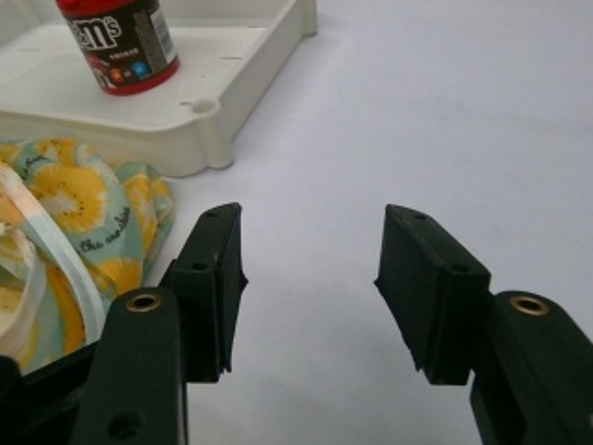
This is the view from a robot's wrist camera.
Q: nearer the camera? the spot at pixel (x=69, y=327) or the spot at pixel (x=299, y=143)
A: The spot at pixel (x=69, y=327)
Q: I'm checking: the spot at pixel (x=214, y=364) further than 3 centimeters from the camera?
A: Yes
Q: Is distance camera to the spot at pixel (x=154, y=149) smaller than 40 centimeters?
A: Yes
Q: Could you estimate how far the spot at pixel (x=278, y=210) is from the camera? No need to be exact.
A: Approx. 20 centimeters
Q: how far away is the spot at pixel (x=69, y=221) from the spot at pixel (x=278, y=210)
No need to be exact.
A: Approx. 9 centimeters
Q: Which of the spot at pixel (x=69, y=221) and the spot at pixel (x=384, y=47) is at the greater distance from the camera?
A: The spot at pixel (x=384, y=47)
